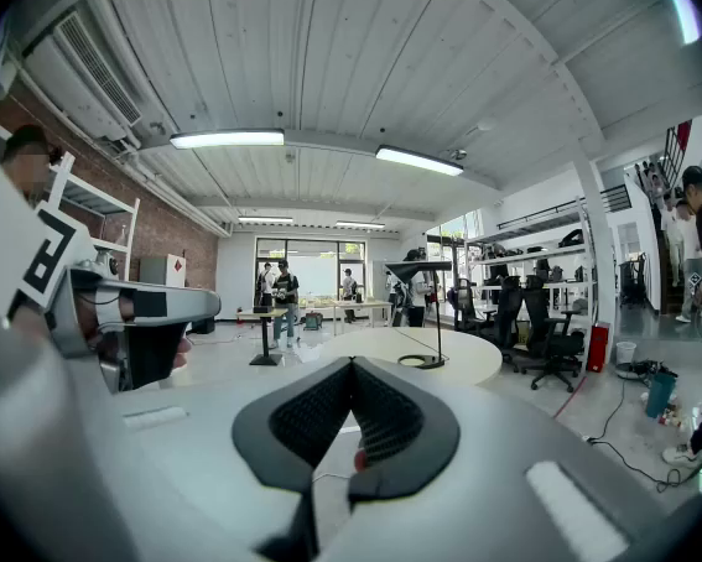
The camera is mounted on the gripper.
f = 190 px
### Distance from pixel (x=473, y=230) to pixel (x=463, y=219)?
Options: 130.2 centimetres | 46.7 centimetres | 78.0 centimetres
46.7 centimetres

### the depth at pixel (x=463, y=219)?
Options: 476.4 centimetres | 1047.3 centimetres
476.4 centimetres

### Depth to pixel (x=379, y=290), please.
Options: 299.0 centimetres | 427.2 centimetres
427.2 centimetres

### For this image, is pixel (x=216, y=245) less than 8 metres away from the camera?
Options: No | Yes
Yes

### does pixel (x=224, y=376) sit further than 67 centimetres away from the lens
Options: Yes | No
Yes

